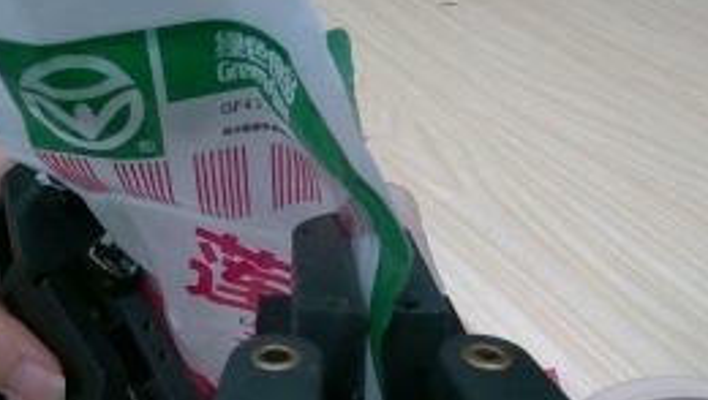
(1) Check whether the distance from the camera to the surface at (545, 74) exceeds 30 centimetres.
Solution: yes
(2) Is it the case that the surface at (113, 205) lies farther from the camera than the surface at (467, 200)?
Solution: no
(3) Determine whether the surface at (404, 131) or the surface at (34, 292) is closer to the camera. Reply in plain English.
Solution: The surface at (34, 292) is closer to the camera.
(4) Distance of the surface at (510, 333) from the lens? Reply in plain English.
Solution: The camera is 25.8 centimetres from the surface at (510, 333).
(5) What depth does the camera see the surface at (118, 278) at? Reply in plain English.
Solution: It's about 15.9 centimetres away.
